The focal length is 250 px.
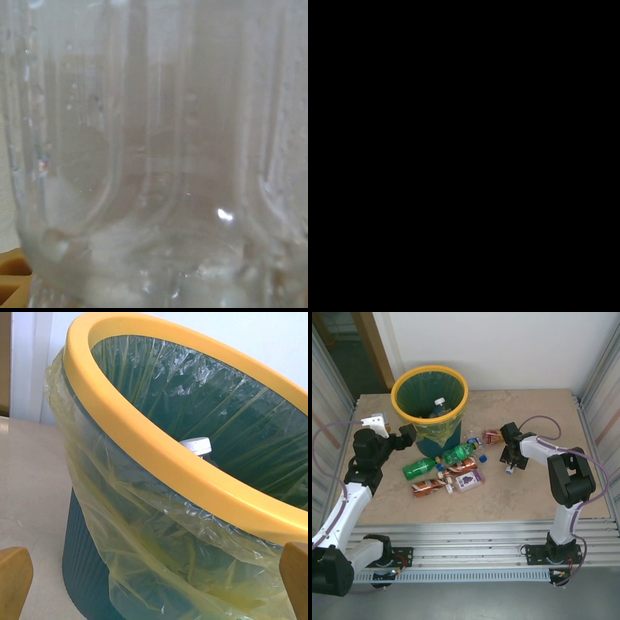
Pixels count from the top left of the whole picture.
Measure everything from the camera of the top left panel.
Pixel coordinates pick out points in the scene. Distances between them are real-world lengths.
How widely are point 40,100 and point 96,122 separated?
0.081 feet

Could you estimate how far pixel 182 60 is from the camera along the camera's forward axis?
9.4 cm

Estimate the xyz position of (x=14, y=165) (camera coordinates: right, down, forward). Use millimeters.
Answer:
(-58, 5, 108)

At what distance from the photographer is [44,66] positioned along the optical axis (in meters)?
0.100

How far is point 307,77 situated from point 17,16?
0.112 metres

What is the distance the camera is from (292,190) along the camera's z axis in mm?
98

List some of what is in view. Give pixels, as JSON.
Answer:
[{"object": "clear bottle", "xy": [167, 128]}]

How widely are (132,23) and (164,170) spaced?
5.7 centimetres

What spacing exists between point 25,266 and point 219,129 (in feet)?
0.251

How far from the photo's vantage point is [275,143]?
0.095m

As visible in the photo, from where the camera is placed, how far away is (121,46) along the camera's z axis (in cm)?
9.5

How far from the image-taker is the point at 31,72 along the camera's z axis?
10.2 cm

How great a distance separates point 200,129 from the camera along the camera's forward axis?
0.314ft

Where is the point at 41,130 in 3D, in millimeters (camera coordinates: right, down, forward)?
(-45, -10, 105)

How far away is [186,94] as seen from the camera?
0.095m
